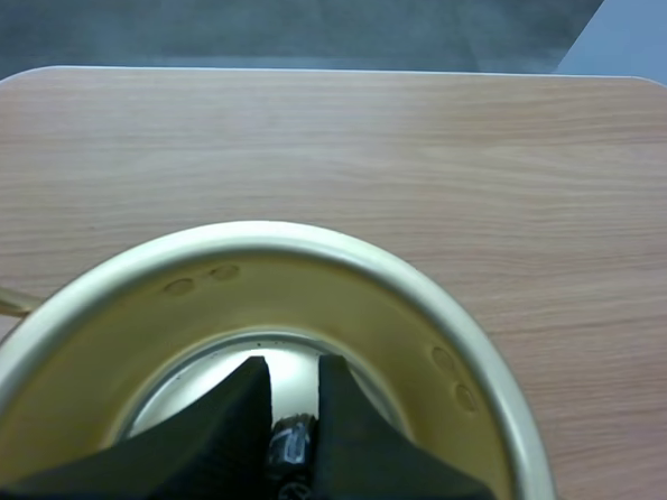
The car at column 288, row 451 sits 10 centimeters from the camera.
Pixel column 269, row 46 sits 128 centimeters from the camera.
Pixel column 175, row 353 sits 17 centimeters from the camera.
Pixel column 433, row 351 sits 15 centimeters from the camera.
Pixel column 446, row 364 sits 14 centimeters from the camera.
